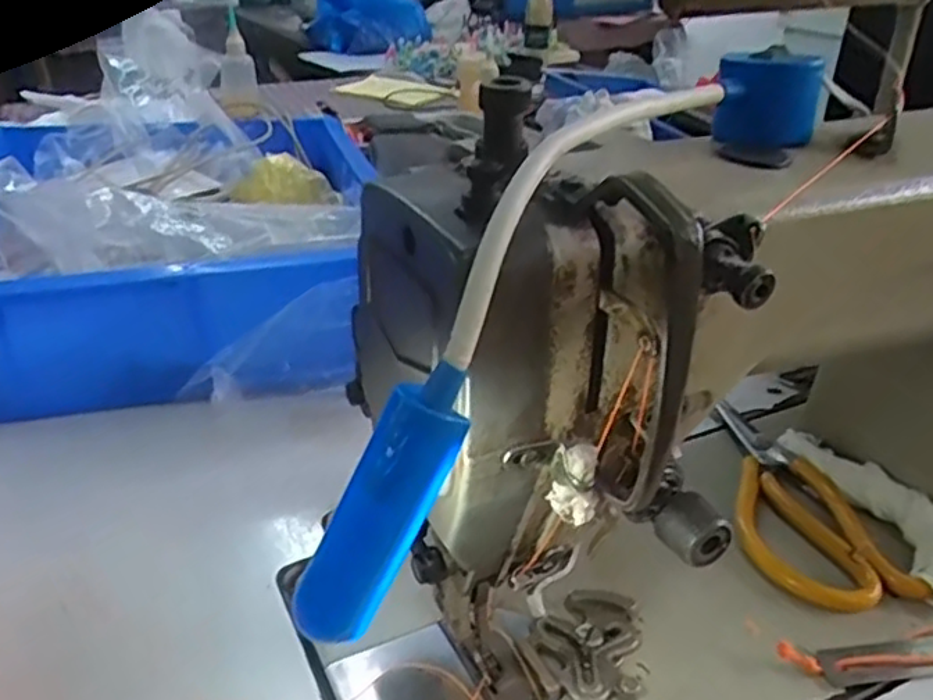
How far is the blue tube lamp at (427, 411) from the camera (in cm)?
23.2
